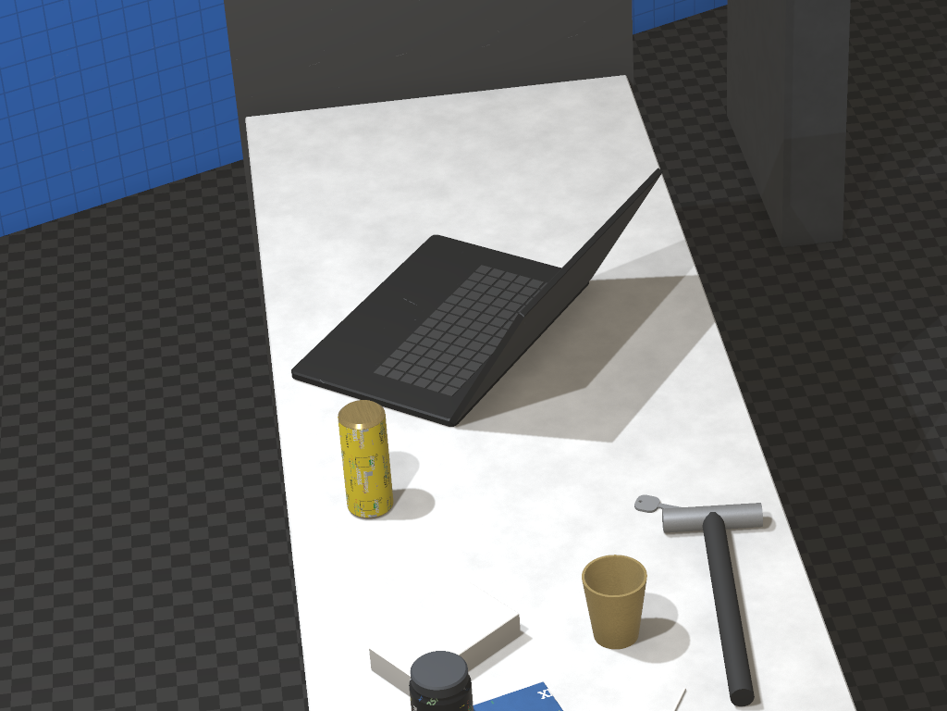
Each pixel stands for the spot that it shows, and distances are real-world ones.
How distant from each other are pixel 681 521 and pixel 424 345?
0.47 m

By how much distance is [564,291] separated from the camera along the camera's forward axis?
10.142ft

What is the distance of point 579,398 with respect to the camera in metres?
3.09

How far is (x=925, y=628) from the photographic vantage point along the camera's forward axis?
13.417 feet

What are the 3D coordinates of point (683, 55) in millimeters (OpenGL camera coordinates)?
(462, 659, -5658)

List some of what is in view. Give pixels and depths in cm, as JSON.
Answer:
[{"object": "box", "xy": [448, 629], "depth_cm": 271.3}, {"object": "jar", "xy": [440, 683], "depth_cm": 247.6}]

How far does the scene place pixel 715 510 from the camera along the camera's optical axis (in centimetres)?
285.9

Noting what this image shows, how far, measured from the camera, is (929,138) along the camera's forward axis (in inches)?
209.17

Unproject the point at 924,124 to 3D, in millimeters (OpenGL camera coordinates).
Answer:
(938, 480, -5360)

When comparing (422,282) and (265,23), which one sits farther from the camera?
(265,23)

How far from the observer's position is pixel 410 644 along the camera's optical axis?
2.70 meters

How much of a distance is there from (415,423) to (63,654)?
130.0cm

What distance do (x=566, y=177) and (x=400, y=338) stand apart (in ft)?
1.44

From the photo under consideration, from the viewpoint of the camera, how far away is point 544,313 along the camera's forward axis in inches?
120.55

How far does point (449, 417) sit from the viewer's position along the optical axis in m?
3.05

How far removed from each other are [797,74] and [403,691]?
2375 millimetres

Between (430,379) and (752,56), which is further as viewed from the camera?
(752,56)

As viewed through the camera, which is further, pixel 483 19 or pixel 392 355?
pixel 483 19
